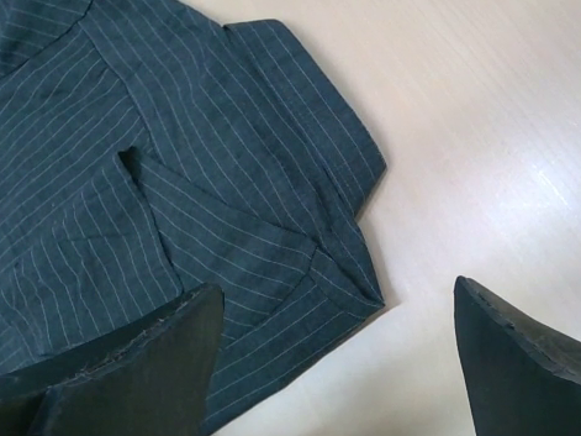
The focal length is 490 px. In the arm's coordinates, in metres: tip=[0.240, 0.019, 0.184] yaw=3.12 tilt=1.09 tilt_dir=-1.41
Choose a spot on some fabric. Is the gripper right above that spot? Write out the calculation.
Fabric: pixel (152, 152)
Spot straight below the gripper: (432, 307)
Error right in the picture ≈ -0.207 m
Error up in the picture ≈ 0.120 m
Picture right, in the arm's axes = (cos(yaw), sin(yaw)) = (cos(3.12), sin(3.12)) = (-1.000, 0.022)
Picture up, in the arm's axes = (-sin(yaw), cos(yaw)) = (-0.022, -1.000)
Move = error right * picture right + error up * picture up = -0.207 * (-1.000, 0.022) + 0.120 * (-0.022, -1.000) = (0.204, -0.125) m
New position = tip + move = (0.240, 0.019) + (0.204, -0.125) = (0.444, -0.106) m
Length of the move = sqrt(0.204^2 + (-0.125)^2) = 0.239 m
Lined up (within 0.02 m)? 0.239 >= 0.02, so no
